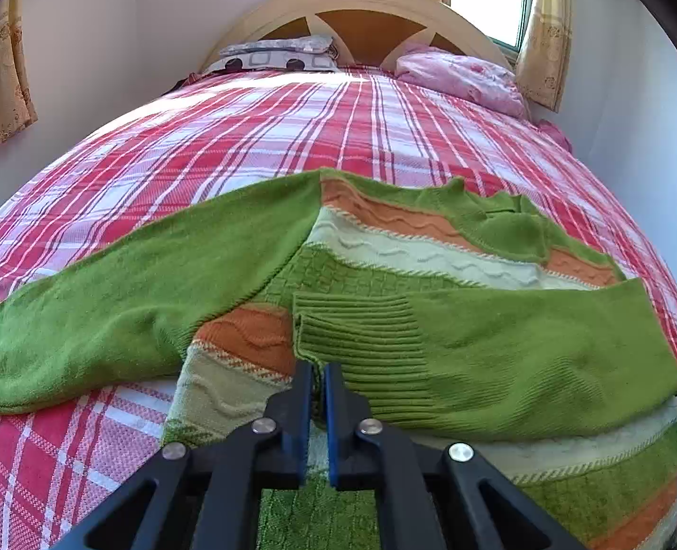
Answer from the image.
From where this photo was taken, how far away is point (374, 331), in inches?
~5.3 in
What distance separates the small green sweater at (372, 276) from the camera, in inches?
~6.5 in
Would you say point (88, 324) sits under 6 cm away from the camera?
No
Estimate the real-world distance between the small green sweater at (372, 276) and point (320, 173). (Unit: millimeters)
~105 mm
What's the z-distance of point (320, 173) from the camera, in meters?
~0.222 m
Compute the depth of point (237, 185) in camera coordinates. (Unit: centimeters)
~23.1 cm
